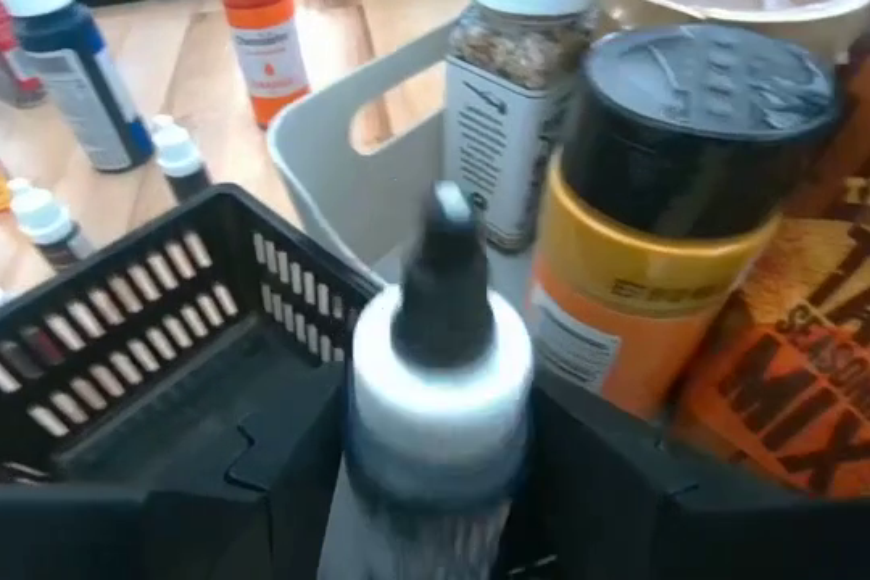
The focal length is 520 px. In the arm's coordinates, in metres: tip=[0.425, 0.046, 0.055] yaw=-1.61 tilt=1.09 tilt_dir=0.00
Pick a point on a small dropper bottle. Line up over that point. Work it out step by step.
Small dropper bottle: pixel (440, 345)
Where the gripper would land: (445, 494)
Error right in the image ≈ -0.001 m
Error up in the image ≈ -0.013 m, after correcting for the viewing angle (in raw pixels, the point is above the landing spot)
Image right, in the arm's axes = (cos(yaw), sin(yaw)) = (cos(-1.61), sin(-1.61)) = (-0.039, -0.999)
Image up, in the arm's axes = (-sin(yaw), cos(yaw)) = (0.999, -0.039)
Move = error right × image right + error up × image up = -0.001 × (-0.039, -0.999) + (-0.013) × (0.999, -0.039) = (-0.013, 0.002) m
Goal = tip + move = (0.425, 0.046) + (-0.013, 0.002) = (0.412, 0.048) m
Distance to move = √((-0.013)² + 0.002²) = 0.013 m
Lined up already (within 0.02 m)? 0.013 < 0.02, so yes
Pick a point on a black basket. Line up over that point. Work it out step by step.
Black basket: pixel (124, 372)
Where the gripper would land: (445, 494)
Error right in the image ≈ -0.115 m
Error up in the image ≈ 0.047 m
Image right, in the arm's axes = (cos(yaw), sin(yaw)) = (cos(-1.61), sin(-1.61)) = (-0.039, -0.999)
Image up, in the arm's axes = (-sin(yaw), cos(yaw)) = (0.999, -0.039)
Move = error right × image right + error up × image up = -0.115 × (-0.039, -0.999) + 0.047 × (0.999, -0.039) = (0.051, 0.113) m
Goal = tip + move = (0.425, 0.046) + (0.051, 0.113) = (0.476, 0.159) m
Distance to move = √(0.051² + 0.113²) = 0.124 m
Lined up already (within 0.02 m)? 0.124 ≥ 0.02, so no
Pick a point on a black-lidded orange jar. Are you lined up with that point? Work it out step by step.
Black-lidded orange jar: pixel (654, 210)
Where the gripper would land: (445, 494)
Error right in the image ≈ 0.039 m
Error up in the image ≈ 0.016 m
Image right, in the arm's axes = (cos(yaw), sin(yaw)) = (cos(-1.61), sin(-1.61)) = (-0.039, -0.999)
Image up, in the arm's axes = (-sin(yaw), cos(yaw)) = (0.999, -0.039)
Move = error right × image right + error up × image up = 0.039 × (-0.039, -0.999) + 0.016 × (0.999, -0.039) = (0.014, -0.040) m
Goal = tip + move = (0.425, 0.046) + (0.014, -0.040) = (0.439, 0.006) m
Distance to move = √(0.014² + (-0.040)²) = 0.042 m
Lined up (within 0.02 m)? 0.042 ≥ 0.02, so no
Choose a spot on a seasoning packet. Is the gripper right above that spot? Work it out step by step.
Seasoning packet: pixel (825, 339)
Where the gripper would land: (445, 494)
Error right in the image ≈ 0.079 m
Error up in the image ≈ 0.005 m
Image right, in the arm's axes = (cos(yaw), sin(yaw)) = (cos(-1.61), sin(-1.61)) = (-0.039, -0.999)
Image up, in the arm's axes = (-sin(yaw), cos(yaw)) = (0.999, -0.039)
Move = error right × image right + error up × image up = 0.079 × (-0.039, -0.999) + 0.005 × (0.999, -0.039) = (0.002, -0.079) m
Goal = tip + move = (0.425, 0.046) + (0.002, -0.079) = (0.427, -0.033) m
Distance to move = √(0.002² + (-0.079)²) = 0.079 m
Lined up (within 0.02 m)? 0.079 ≥ 0.02, so no
